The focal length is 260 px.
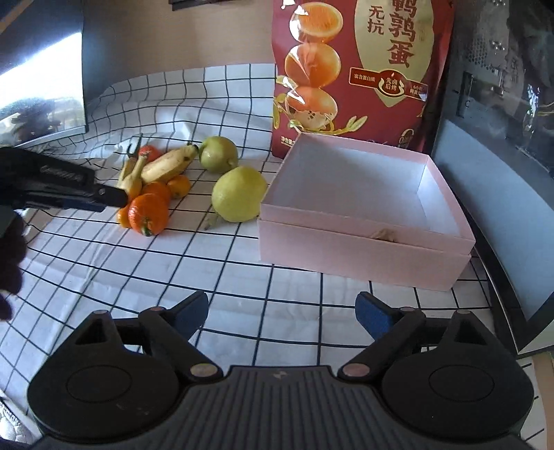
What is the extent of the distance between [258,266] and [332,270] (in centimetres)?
7.7

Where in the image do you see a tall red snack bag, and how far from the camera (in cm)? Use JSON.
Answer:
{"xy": [360, 73], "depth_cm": 28.8}

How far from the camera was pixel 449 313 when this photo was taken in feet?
0.708

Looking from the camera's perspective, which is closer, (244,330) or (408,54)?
(244,330)

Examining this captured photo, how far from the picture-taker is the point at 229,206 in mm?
280

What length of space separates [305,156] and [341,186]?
0.068 meters

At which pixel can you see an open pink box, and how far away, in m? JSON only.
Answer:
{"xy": [364, 222], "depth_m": 0.197}

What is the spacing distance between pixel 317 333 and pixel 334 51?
0.342 meters

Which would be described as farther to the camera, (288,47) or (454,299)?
(288,47)

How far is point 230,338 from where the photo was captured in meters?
0.209

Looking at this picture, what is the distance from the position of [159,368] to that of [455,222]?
277 millimetres

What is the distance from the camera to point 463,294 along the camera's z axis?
0.764 ft

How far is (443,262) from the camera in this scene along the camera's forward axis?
0.200m

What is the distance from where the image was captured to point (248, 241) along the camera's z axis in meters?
0.290

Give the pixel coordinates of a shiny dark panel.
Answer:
(38, 87)

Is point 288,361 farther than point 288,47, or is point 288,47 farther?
point 288,47

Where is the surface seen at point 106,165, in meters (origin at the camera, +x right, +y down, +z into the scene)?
(-0.352, -0.142, 0.423)

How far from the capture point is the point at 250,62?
0.389 meters

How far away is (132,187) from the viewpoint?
0.882 feet

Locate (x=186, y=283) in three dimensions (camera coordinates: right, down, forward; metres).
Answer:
(-0.095, 0.049, 0.248)

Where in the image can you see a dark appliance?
(502,104)
